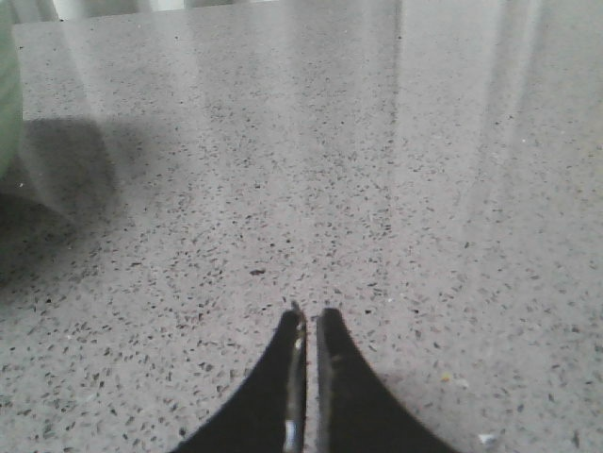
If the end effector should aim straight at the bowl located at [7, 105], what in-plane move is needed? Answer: 128mm to the left, then 45mm up
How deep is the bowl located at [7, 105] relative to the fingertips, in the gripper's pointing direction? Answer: 108mm
